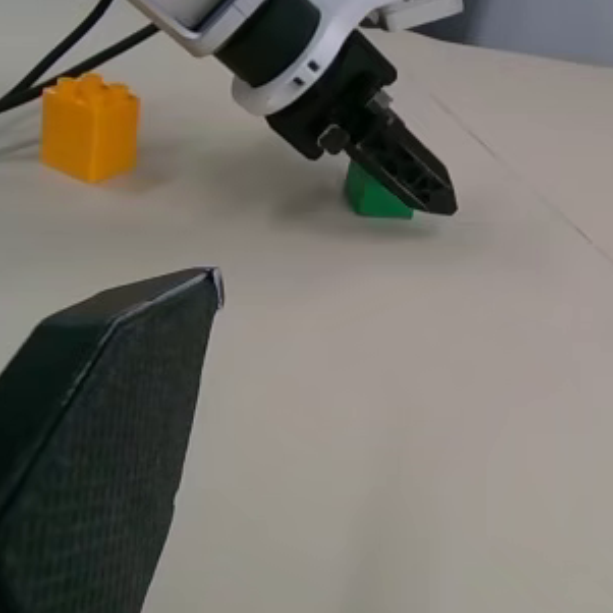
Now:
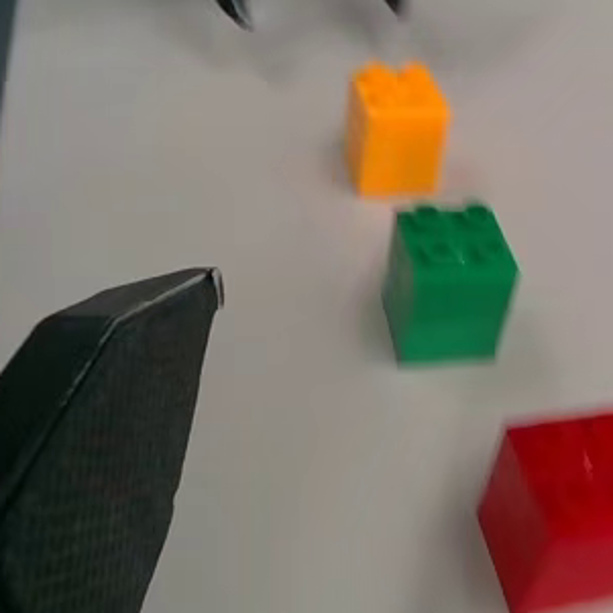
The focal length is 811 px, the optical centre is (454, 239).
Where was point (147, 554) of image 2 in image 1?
on the gripper
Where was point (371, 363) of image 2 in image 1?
hidden
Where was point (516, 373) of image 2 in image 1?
[278, 583]
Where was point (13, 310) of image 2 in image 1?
out of view
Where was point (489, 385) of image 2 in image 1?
[243, 600]
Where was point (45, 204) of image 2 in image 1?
out of view
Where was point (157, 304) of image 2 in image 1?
on the gripper
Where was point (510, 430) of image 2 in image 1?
out of view
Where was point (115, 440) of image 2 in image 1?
on the gripper
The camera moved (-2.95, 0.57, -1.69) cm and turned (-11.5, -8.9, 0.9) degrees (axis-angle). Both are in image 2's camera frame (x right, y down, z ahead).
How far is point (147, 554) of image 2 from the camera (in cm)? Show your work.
Same point in image 1: it moves with the camera, so can't triangulate
Depth ≈ 7.7 cm
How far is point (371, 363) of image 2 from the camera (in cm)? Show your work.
Same point in image 1: hidden, so can't triangulate
Depth ≈ 23.7 cm
